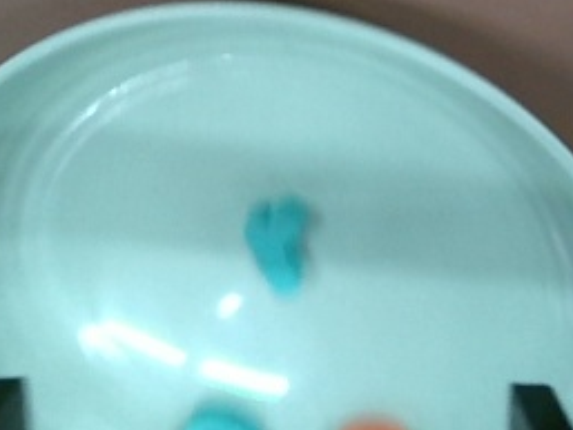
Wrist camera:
1. Which is nearer in depth, the spot at x=549, y=346 or the spot at x=522, y=408?
The spot at x=522, y=408
